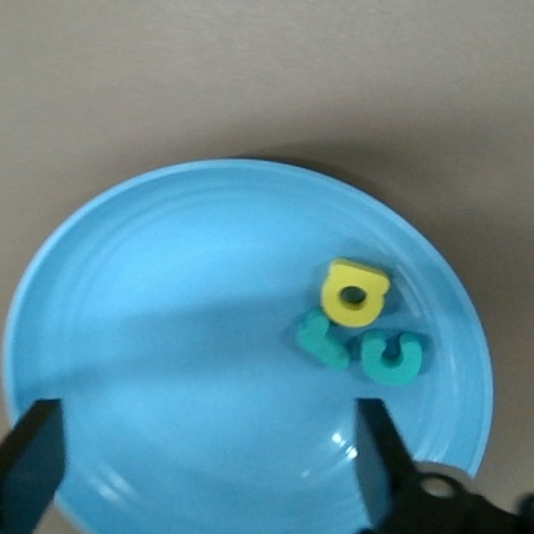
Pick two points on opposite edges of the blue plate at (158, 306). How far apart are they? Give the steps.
Real size ~ 19.3 cm
Edges: (5, 353), (487, 353)
Size in the image = 487 - 5 = 482 px
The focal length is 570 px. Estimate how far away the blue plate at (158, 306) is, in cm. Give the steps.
Depth = focal length * real size / size in the image = 570 * 19.3 / 482 = 22.8 cm
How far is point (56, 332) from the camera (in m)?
0.244
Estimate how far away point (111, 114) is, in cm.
23.4
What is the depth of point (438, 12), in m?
0.212
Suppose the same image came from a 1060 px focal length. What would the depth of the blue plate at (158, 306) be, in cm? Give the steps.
Depth = focal length * real size / size in the image = 1060 * 19.3 / 482 = 42.4 cm
